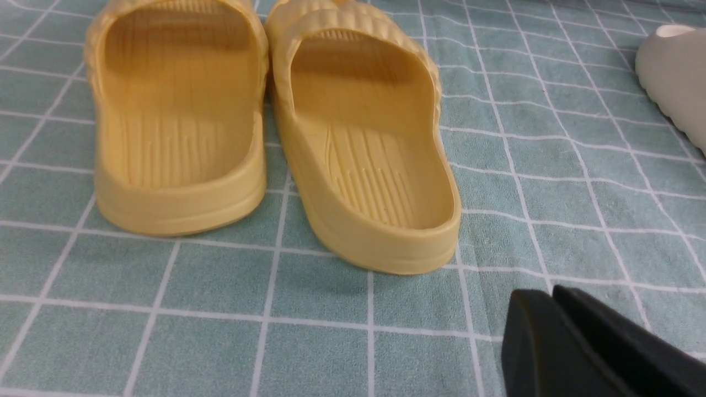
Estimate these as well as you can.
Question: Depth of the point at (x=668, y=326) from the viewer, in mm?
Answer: 249

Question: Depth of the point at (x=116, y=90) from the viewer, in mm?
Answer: 284

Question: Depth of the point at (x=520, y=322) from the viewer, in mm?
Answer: 108

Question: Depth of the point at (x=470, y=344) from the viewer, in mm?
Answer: 226

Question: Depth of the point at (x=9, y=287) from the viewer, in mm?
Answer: 210

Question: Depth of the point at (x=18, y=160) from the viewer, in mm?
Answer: 258

